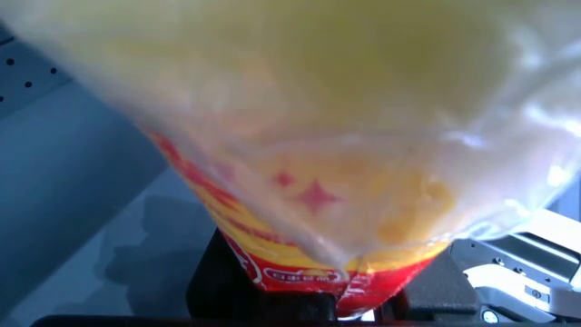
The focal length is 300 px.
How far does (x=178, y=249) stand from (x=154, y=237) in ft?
0.06

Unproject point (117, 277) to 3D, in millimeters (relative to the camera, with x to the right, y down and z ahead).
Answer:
(-113, 72, 193)

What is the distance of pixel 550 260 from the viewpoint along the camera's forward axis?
357 mm

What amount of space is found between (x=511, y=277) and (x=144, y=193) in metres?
0.42

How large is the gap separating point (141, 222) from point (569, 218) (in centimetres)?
48.4

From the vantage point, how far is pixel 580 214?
15.06 inches

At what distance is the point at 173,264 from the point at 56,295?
0.07m

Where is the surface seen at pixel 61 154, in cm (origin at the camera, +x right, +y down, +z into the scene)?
(-18.0, -1.0, 23.1)

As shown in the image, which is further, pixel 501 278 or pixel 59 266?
pixel 501 278

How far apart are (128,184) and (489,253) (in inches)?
16.81

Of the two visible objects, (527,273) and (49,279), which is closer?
(49,279)

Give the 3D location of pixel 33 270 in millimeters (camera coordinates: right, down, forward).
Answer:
(-160, 64, 183)

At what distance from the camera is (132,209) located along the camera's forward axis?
0.716ft

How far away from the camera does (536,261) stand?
0.36 m

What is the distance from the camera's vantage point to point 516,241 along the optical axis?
0.38m

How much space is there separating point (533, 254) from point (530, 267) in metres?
0.02

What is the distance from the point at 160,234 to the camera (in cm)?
21.3

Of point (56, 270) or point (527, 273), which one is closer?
point (56, 270)

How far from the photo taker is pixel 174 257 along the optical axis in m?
0.21

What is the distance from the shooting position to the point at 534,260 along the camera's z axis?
14.33 inches

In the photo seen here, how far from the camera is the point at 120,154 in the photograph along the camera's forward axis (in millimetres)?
241
